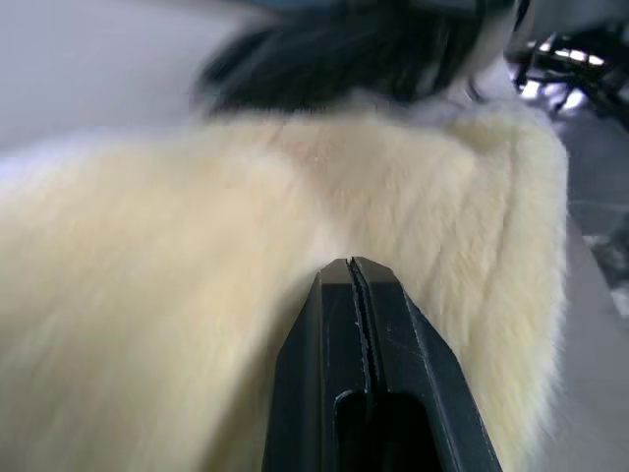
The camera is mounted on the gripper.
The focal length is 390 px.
Q1. Say whether point (x=534, y=236) is located less than 6 cm from the camera that shot this.
A1. no

Q2. Say whether point (x=486, y=175) is located less than 8 cm from the camera that shot this.
A2. no

Q3. Say whether point (x=253, y=164) is located less than 20 cm from the camera that shot this.
A3. yes

Q4. Say whether point (x=369, y=152) is located less than 30 cm from the camera that shot this.
A4. yes

Q5. Say whether point (x=311, y=272) is located less than 20 cm from the camera that shot this.
A5. yes

Q6. Say whether point (x=266, y=232) is located less than 7 cm from the camera that shot this.
A6. no

Q7. how far away is point (x=352, y=203) from the camera in this shot
In cm, please.
A7. 10.8 cm

